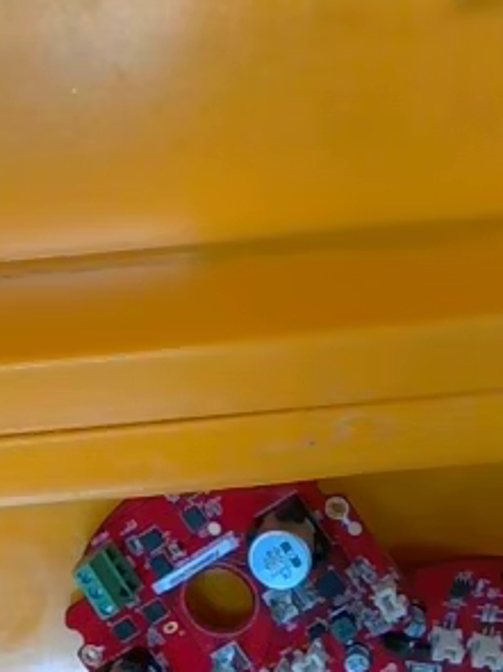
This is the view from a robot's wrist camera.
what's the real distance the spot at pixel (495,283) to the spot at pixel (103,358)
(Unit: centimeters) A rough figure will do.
approx. 8 centimeters
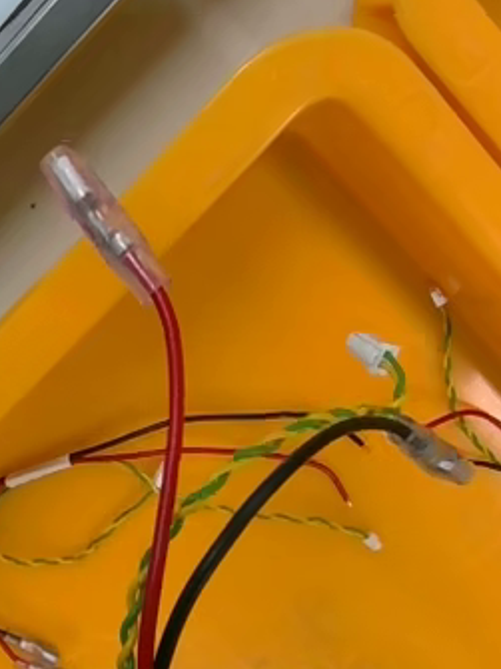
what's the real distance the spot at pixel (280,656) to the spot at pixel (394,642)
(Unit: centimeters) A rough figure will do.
approx. 4 centimeters
